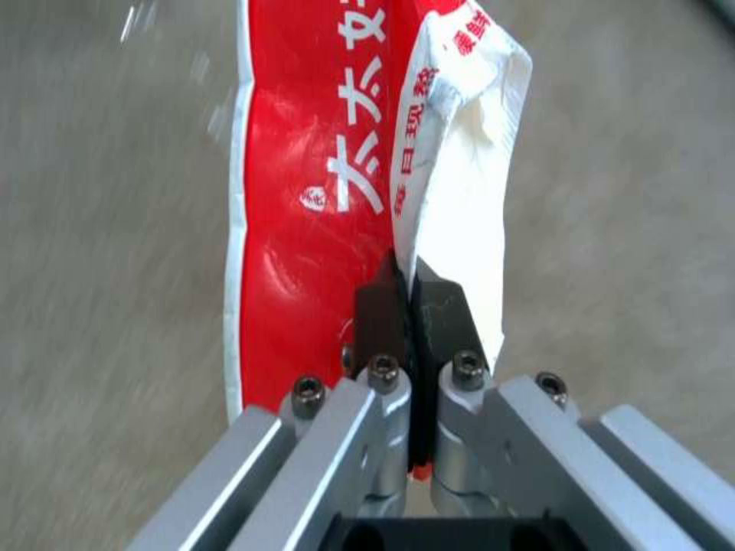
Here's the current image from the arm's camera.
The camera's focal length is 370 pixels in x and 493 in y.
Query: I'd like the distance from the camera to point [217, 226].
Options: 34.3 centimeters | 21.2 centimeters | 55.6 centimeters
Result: 34.3 centimeters
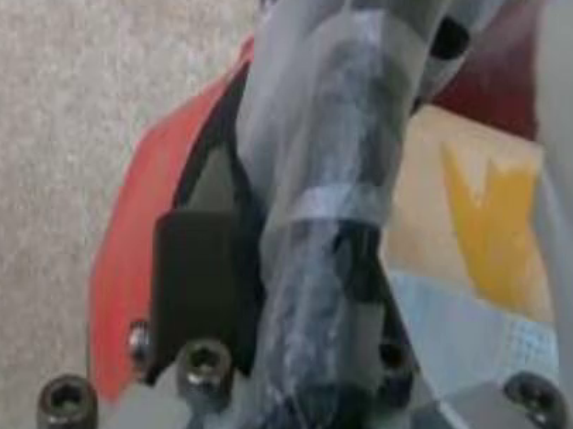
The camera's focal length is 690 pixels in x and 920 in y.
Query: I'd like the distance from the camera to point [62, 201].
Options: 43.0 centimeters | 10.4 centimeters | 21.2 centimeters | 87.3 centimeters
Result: 43.0 centimeters
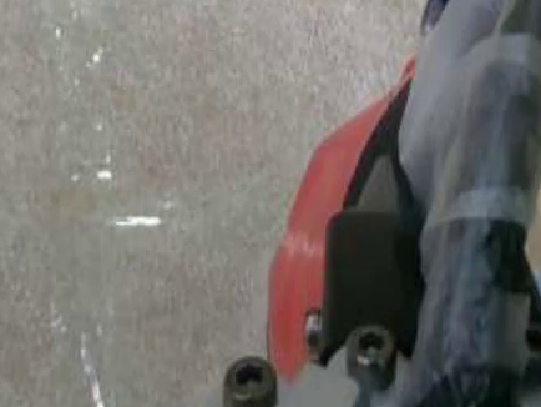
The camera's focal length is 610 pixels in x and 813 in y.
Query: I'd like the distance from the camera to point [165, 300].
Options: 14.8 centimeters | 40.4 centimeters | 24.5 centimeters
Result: 40.4 centimeters
